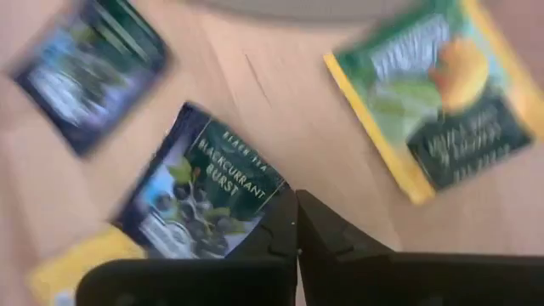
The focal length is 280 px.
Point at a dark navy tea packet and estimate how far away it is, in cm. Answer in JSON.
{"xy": [208, 187], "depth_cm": 13.2}
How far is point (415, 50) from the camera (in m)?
0.12
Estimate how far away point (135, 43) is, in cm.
14.0
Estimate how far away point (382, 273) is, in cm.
4.0
